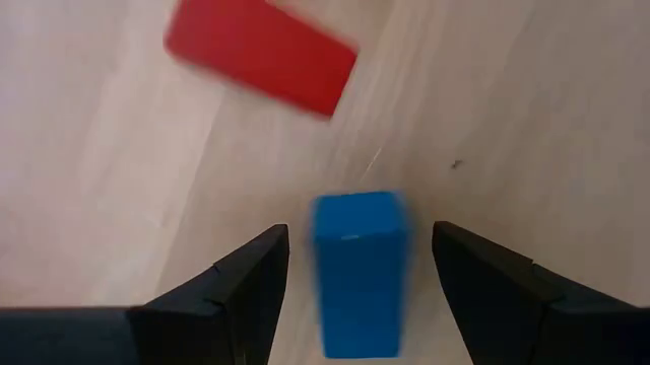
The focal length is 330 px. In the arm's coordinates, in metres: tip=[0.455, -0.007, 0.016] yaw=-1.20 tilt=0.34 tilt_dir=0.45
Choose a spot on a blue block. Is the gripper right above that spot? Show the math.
Blue block: at (358, 273)
Where the gripper would land: (358, 243)
Error right in the picture ≈ 0.000 m
Error up in the picture ≈ -0.009 m
Picture right, in the arm's axes = (cos(yaw), sin(yaw)) = (cos(-1.20), sin(-1.20)) = (0.362, -0.932)
Picture up, in the arm's axes = (-sin(yaw), cos(yaw)) = (0.932, 0.362)
Move = error right · picture right + error up · picture up = 0.000 · (0.362, -0.932) + (-0.009) · (0.932, 0.362) = (-0.008, -0.003) m
Target = tip + move = (0.455, -0.007) + (-0.008, -0.003) = (0.447, -0.010) m
Distance to move = √((-0.008)² + (-0.003)²) = 0.009 m
Lined up (within 0.02 m)? 0.009 < 0.02, so yes
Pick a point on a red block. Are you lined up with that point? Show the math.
Red block: at (262, 53)
Where the gripper would land: (358, 243)
Error right in the picture ≈ -0.031 m
Error up in the picture ≈ 0.064 m
Picture right, in the arm's axes = (cos(yaw), sin(yaw)) = (cos(-1.20), sin(-1.20)) = (0.362, -0.932)
Picture up, in the arm's axes = (-sin(yaw), cos(yaw)) = (0.932, 0.362)
Move = error right · picture right + error up · picture up = -0.031 · (0.362, -0.932) + 0.064 · (0.932, 0.362) = (0.048, 0.052) m
Target = tip + move = (0.455, -0.007) + (0.048, 0.052) = (0.503, 0.045) m
Distance to move = √(0.048² + 0.052²) = 0.071 m
Lined up (within 0.02 m)? 0.071 ≥ 0.02, so no
